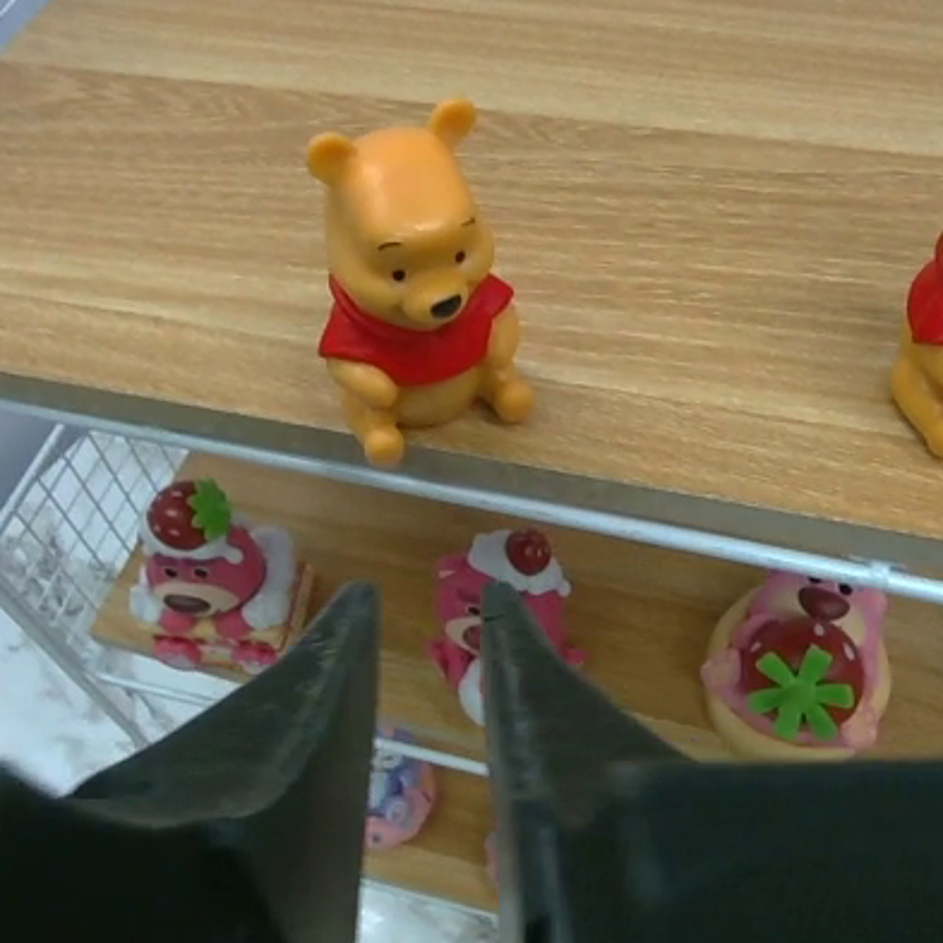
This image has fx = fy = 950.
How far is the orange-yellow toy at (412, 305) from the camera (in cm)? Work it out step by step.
True size: about 4.7 cm
Edge pixels: (376, 133), (437, 424)
Apparent size = sqrt((437 - 376)^2 + (424 - 133)^2) = 297 px
Distance from the camera = focal length * true size / apparent size = 950 * 4.7 / 297 = 15.0 cm
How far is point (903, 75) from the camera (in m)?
0.21
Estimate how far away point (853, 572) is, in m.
0.15
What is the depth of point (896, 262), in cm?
17.5
